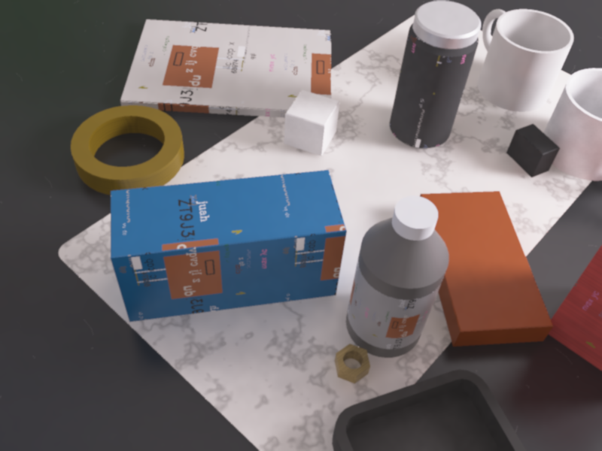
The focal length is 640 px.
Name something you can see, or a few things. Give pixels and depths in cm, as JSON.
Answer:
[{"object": "nut", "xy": [354, 355], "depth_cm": 52.5}, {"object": "block", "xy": [311, 122], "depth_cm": 65.3}, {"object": "book", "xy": [227, 68], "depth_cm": 75.6}]

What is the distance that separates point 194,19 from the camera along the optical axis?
0.84 meters

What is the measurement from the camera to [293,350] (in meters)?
0.53

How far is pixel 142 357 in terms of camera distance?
52.3 centimetres

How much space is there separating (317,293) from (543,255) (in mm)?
228

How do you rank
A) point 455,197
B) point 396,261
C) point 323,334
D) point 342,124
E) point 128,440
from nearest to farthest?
1. point 396,261
2. point 128,440
3. point 323,334
4. point 455,197
5. point 342,124

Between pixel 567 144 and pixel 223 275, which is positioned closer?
pixel 223 275

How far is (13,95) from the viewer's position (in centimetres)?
72.2

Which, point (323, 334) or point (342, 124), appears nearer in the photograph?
point (323, 334)

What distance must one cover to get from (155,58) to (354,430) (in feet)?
1.64

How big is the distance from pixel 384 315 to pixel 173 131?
0.31m

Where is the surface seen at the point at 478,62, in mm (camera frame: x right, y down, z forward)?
(225, -207, 806)

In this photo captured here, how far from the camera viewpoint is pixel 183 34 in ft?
2.61

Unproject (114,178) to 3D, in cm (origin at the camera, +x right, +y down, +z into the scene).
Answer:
(-18.0, -4.5, 61.4)

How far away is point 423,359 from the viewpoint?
53.4 cm

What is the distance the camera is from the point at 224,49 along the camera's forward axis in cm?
77.8

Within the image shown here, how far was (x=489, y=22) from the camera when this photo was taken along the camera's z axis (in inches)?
30.50

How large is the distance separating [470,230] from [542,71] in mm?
235
